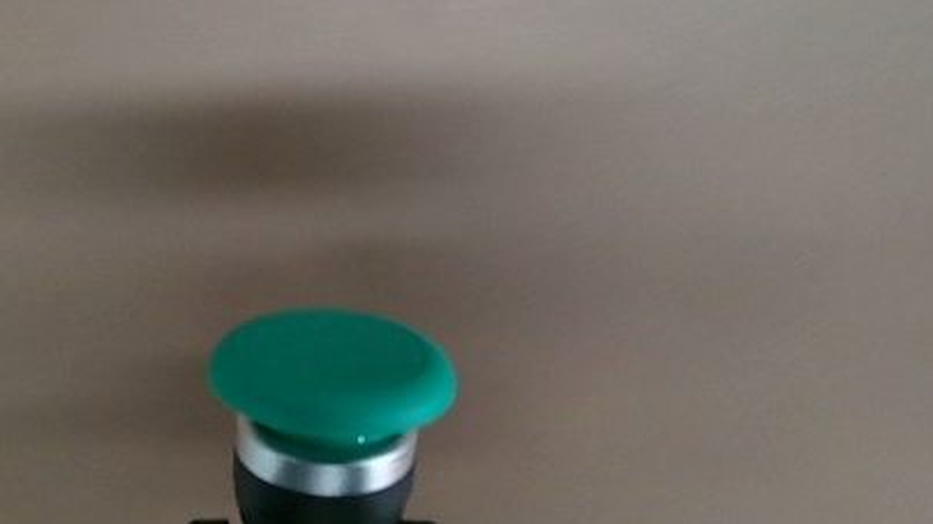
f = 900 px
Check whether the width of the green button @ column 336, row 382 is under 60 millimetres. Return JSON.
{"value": true}
